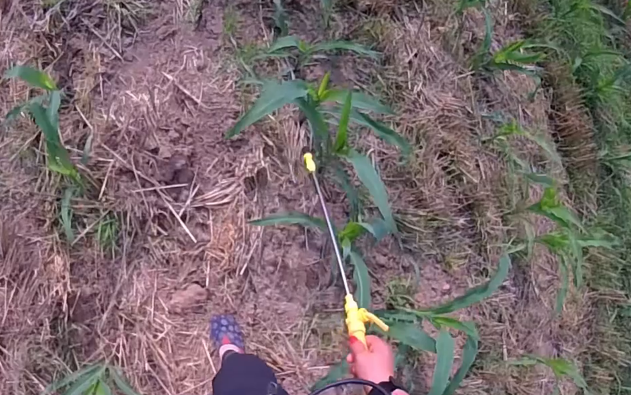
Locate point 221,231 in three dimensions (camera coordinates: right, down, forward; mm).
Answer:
(-275, 99, 1187)

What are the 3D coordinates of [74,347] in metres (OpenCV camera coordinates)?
(-0.701, 0.429, 1.009)

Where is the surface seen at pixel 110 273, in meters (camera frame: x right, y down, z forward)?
(-0.608, 0.216, 1.111)

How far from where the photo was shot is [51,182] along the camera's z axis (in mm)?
1055

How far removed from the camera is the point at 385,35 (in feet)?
4.568

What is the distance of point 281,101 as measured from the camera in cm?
94.6

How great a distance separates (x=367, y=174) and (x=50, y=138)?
0.781 m

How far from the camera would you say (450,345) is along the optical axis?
92.7 cm

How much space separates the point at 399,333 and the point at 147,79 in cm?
110.3

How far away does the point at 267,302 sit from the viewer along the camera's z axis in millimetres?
1152

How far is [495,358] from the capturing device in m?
1.345

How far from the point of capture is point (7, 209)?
1.014 m

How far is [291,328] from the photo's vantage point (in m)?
1.116

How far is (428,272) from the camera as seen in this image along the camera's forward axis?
1.357 meters
